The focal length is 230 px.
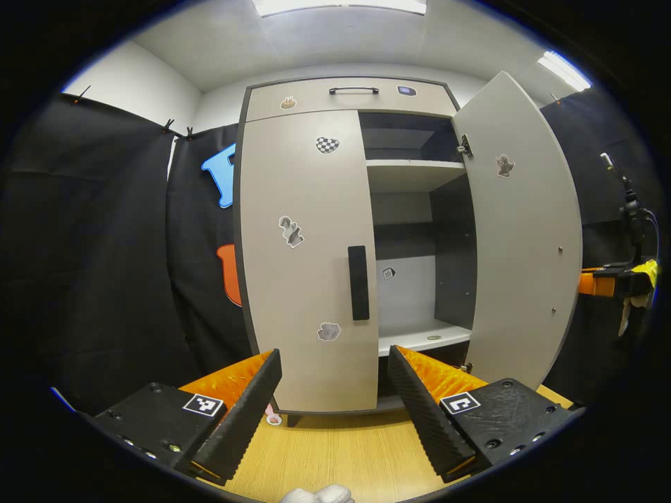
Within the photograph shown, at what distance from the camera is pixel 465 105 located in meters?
0.320

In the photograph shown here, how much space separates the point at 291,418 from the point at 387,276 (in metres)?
0.600

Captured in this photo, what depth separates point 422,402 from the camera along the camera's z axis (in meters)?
0.073

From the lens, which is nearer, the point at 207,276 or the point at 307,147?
the point at 307,147

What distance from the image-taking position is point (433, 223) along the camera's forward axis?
673 millimetres

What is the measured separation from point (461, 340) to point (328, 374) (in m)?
0.318

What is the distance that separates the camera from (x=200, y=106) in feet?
3.505

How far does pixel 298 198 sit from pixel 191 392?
380 millimetres

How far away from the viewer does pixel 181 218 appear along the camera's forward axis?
0.859 metres

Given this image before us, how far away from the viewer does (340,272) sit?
40.2 cm

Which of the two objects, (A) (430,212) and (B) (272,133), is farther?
(A) (430,212)

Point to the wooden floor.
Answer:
[338,455]

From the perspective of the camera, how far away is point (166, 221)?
0.806 meters

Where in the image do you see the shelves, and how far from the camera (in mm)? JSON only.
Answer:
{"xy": [412, 166], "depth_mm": 421}

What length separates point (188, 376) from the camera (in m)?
0.704

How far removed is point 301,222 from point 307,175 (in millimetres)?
106

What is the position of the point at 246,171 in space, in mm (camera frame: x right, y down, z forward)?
(-177, -181, 394)

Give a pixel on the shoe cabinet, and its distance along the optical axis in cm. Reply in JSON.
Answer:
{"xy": [345, 94], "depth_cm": 40.9}

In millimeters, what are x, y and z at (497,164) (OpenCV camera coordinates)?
(292, -180, 297)
